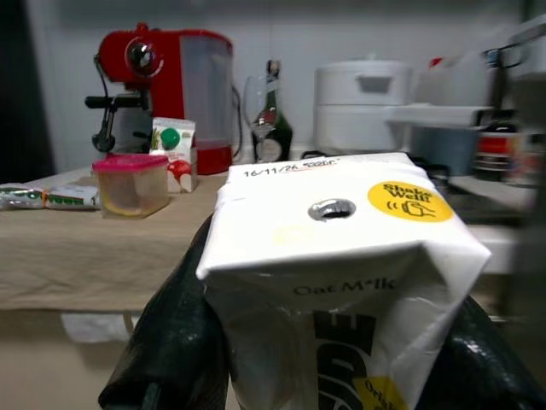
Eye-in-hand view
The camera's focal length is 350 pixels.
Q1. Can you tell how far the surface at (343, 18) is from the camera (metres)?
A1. approximately 0.826 m

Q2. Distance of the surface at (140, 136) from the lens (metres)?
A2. approximately 0.867 m

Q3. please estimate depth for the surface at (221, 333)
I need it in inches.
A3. approximately 2.5 in

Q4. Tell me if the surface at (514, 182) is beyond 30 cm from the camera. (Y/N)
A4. Y

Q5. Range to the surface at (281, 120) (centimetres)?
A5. approximately 77.0 cm

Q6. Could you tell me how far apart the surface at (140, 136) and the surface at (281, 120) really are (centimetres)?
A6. approximately 36.6 cm

